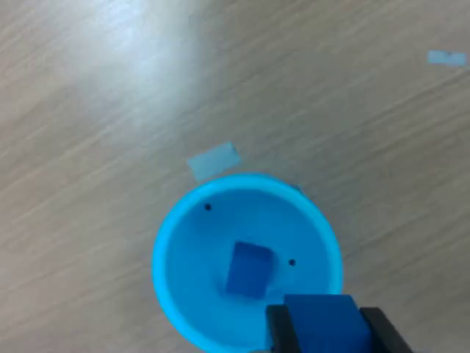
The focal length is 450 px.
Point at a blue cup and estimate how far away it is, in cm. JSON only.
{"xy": [194, 272], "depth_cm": 27.6}
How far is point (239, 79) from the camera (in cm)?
29.1
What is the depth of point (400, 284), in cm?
30.5
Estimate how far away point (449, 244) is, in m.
0.299
